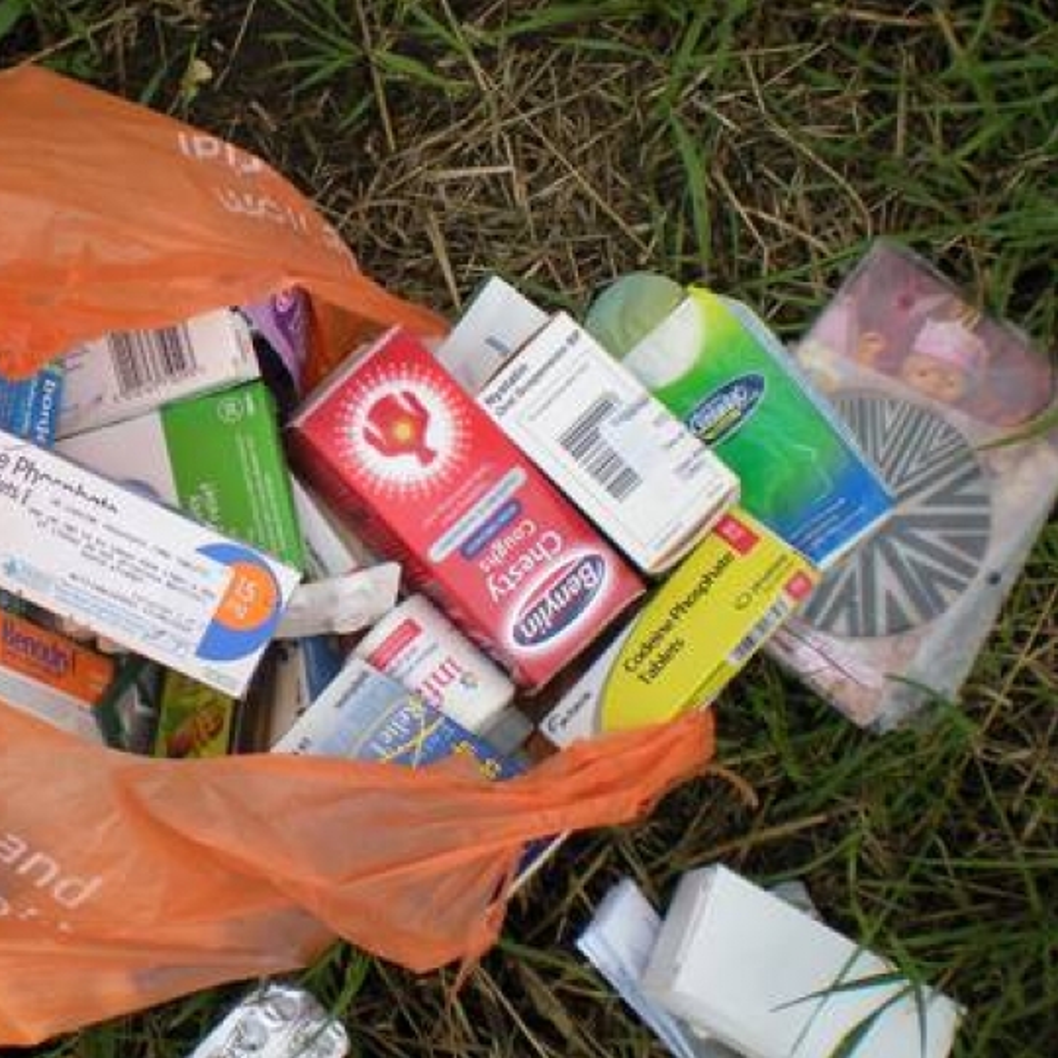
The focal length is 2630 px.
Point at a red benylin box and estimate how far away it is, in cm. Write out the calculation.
Location: (461, 510)
Edge pixels: (332, 373), (590, 639)
Span in pixels = sqrt((590 - 332)**2 + (639 - 373)**2) = 371 px
Real span ~ 12.6 cm
Distance from the camera = focal length * real span / span in pixels = 2630 * 12.6 / 371 = 89.3 cm
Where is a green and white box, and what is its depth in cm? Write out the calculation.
Location: (206, 465)
Edge pixels: (57, 441), (290, 496)
Span in pixels = sqrt((290 - 57)**2 + (496 - 441)**2) = 239 px
Real span ~ 8.1 cm
Distance from the camera = focal length * real span / span in pixels = 2630 * 8.1 / 239 = 89.1 cm
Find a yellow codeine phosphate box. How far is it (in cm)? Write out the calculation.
Location: (688, 633)
Edge pixels: (559, 745), (788, 545)
Span in pixels = sqrt((788 - 559)**2 + (745 - 545)**2) = 304 px
Real span ~ 10.4 cm
Distance from the camera = focal length * real span / span in pixels = 2630 * 10.4 / 304 = 90.0 cm
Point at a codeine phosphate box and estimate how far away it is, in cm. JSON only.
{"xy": [85, 549], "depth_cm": 86.0}
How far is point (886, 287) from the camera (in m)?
0.988
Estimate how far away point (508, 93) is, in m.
0.998
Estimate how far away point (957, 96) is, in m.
0.988
